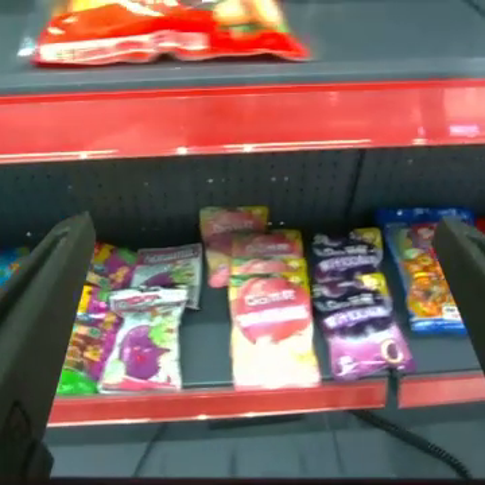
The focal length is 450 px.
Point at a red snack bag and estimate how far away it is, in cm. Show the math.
Pixel: (101, 31)
Endpoints: (43, 32), (287, 32)
Apparent size = 287 − 43 = 244 px
Actual size ≈ 15.8 cm
Distance from the camera = focal length × actual size ÷ apparent size = 450 × 15.8 ÷ 244 = 29.1 cm
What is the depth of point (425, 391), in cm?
58.1
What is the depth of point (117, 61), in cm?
28.6
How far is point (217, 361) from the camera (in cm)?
59.5
